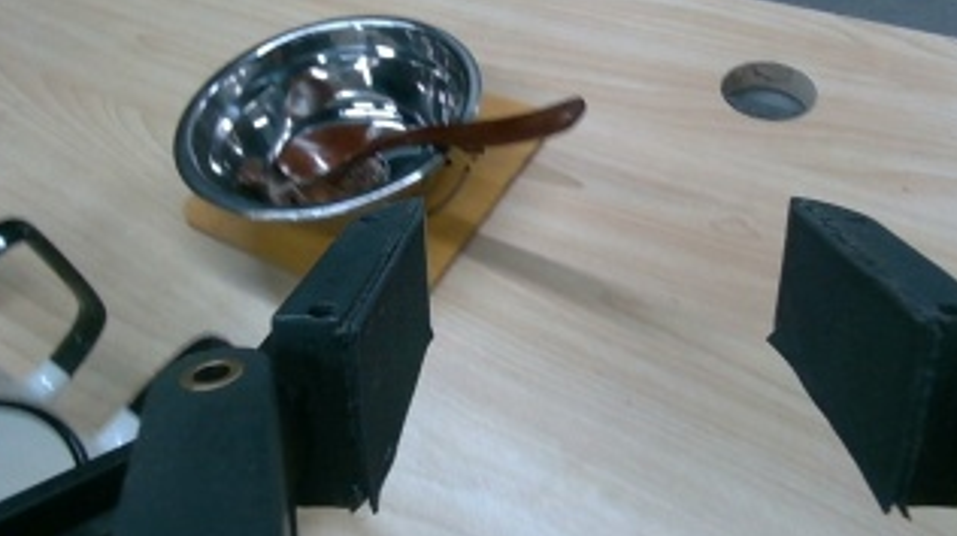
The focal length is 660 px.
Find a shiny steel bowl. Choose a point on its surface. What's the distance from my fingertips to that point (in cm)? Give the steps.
Where the fingertips would meet: at (600, 252), depth ~ 11.2 cm
Shiny steel bowl: at (361, 71), depth ~ 33.8 cm
Ahead = object depth - fingertip depth = 33.8 - 11.2 = 22.6 cm
Right of the fingertips ~ -10.4 cm
Down from the fingertips ~ -7.7 cm
Total distance = sqrt(ahead**2 + right**2 + down**2) = sqrt(22.6**2 + (-10.4)**2 + (-7.7)**2) = 26.0 cm
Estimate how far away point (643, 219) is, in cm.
30.0
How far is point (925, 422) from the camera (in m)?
0.070
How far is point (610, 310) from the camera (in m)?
0.269
